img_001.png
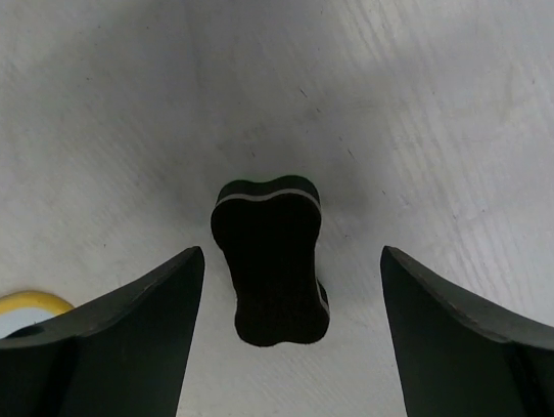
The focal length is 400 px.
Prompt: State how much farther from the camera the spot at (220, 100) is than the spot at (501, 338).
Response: ~2.8 inches.

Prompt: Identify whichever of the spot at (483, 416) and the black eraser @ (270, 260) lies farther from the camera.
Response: The black eraser @ (270, 260).

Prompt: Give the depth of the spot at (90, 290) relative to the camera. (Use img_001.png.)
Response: ~7.2 inches.

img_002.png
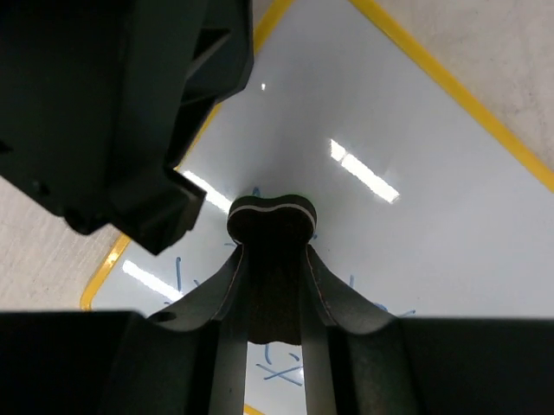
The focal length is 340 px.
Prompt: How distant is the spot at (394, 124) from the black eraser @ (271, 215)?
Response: ~2.6 inches.

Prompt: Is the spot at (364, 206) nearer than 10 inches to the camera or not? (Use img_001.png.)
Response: Yes.

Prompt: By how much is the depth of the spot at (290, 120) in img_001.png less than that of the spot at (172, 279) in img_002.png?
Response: 1.2 inches.

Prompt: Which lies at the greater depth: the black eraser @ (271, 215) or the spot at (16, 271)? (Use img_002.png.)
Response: The spot at (16, 271).

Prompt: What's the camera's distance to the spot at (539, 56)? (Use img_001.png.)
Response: ~5.0 inches.

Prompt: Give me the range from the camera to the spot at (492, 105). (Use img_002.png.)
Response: ~5.4 inches.

